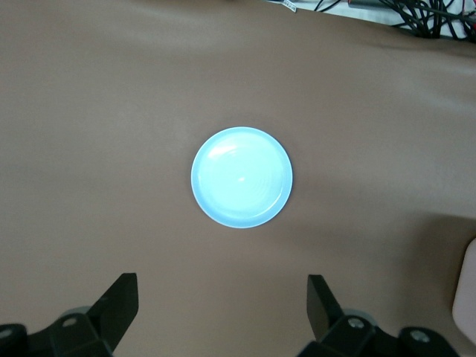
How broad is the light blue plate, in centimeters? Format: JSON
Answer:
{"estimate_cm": 18.5}
